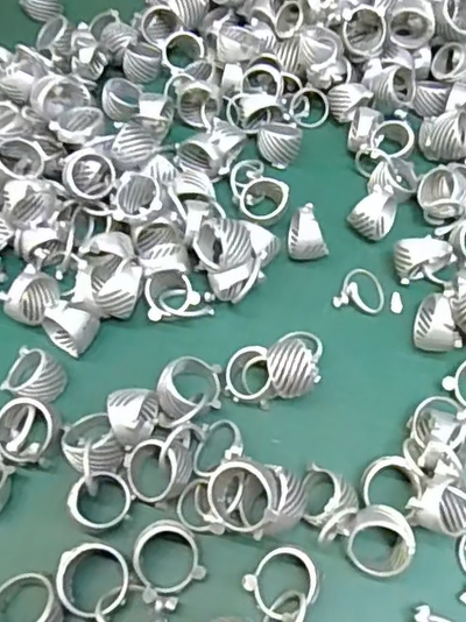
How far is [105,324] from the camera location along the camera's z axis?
0.995 feet

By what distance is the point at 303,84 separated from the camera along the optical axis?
35.9 cm

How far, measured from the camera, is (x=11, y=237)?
0.313 m

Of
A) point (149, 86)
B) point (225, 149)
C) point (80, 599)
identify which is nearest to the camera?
point (80, 599)

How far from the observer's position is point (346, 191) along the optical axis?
13.06 inches

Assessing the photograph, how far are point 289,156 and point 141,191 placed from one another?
0.272ft

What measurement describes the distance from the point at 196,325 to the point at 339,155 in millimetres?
122

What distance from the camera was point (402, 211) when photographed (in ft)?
1.066

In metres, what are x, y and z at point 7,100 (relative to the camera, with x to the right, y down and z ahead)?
(-0.113, -0.107, 0.340)

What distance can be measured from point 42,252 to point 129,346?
0.199 ft

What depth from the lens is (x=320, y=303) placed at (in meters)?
0.303

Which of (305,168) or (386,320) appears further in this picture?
(305,168)

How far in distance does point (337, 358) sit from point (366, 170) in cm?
10.8

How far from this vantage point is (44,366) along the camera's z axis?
0.281 m

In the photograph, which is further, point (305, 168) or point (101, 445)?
point (305, 168)

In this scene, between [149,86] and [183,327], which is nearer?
[183,327]

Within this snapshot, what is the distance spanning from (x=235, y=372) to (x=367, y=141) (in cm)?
14.0

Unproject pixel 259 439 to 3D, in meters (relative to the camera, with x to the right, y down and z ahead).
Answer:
(0.011, 0.052, 0.273)

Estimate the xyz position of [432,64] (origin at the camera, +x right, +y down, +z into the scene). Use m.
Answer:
(0.112, -0.138, 0.355)

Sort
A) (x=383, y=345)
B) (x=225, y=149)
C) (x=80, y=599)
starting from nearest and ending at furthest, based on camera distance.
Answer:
(x=80, y=599), (x=383, y=345), (x=225, y=149)

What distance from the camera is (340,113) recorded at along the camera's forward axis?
1.145ft

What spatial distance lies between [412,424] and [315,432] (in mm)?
40

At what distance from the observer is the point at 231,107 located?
35.6cm
